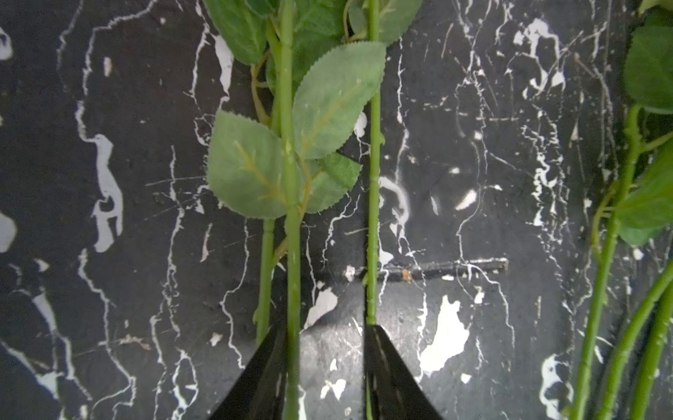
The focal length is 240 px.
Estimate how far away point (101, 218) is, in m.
0.112
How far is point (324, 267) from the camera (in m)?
0.125
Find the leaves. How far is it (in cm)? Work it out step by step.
Location: (247, 170)
Endpoints: (243, 215), (251, 119)
Apparent size = sqrt((251 - 243)^2 + (215 - 119)^2) = 96 px
Real size: about 3.5 cm
Distance from the camera = focal length * real size / apparent size = 240 * 3.5 / 96 = 8.8 cm
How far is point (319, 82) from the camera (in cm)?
10.1
